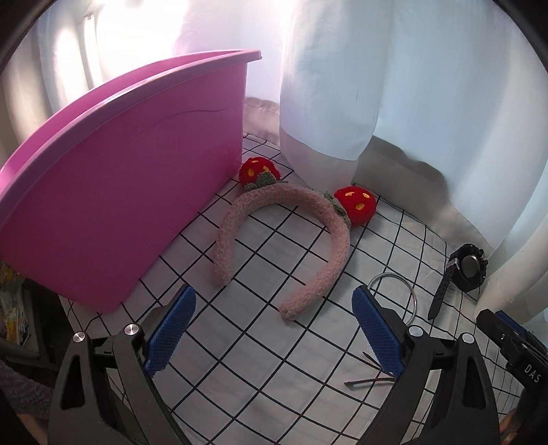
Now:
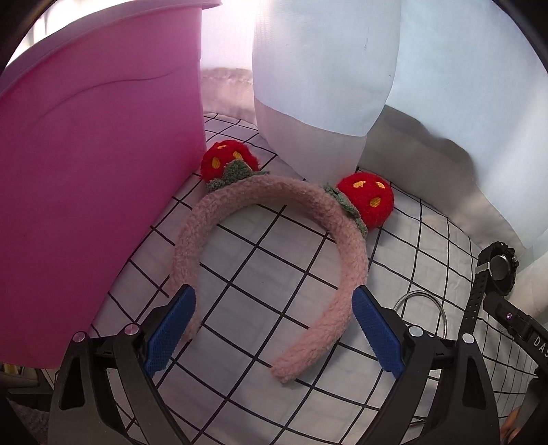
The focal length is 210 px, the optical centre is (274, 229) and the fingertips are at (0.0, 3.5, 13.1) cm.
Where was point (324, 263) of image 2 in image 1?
[320, 245]
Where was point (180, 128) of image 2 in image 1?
[228, 145]
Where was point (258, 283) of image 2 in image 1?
[274, 254]
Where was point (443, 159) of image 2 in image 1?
[419, 177]
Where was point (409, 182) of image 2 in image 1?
[393, 196]
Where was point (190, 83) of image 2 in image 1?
[239, 114]
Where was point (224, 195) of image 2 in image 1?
[256, 194]
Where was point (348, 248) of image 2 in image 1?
[337, 234]
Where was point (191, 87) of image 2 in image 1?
[239, 117]
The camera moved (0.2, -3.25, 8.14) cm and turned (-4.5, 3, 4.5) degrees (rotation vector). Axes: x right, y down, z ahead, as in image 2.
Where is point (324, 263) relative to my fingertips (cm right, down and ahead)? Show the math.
Same point in image 1: (320, 245)
Lens distortion: small
Without the rotation = (320, 245) rotated by (4.5, -3, -4.5) degrees = (309, 225)
Parallax in y = 225 − 263 = -38 px
Pixels from centre = 225 − 229 = -4 px
Depth = (focal length × move down − pixels from centre × move ahead) ÷ parallax = (210 × (-3.25) − (-4) × 8.14) ÷ (-38) = (-682.5 − (-32.56)) ÷ (-38) = -649.94 ÷ (-38) = 17.1 cm
Right of the camera = (x − centre x) × depth ÷ focal length = (324 − 274) × 17.1 ÷ 210 = 4.1 cm
Down from the camera = (y − centre y) × depth ÷ focal length = (263 − 229) × 17.1 ÷ 210 = 2.8 cm
Offset = (right, down, depth) − fingertips = (4.1, 2.8, 17.1) − (0.0, 3.5, 13.1) = (4.1, -0.7, 4.0) cm
Between the fingers? no
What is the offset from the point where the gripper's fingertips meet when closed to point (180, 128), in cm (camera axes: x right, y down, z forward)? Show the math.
Same point in image 1: (228, 145)
Lens distortion: too large to triangulate
Depth by eye ≈ 16.0 cm
Right of the camera ≈ -8.5 cm
Down from the camera ≈ -9.1 cm
Offset = (right, down, depth) − fingertips = (-8.5, -9.1, 16.0) − (0.0, 3.5, 13.1) = (-8.5, -12.6, 2.9) cm
Between the fingers? no
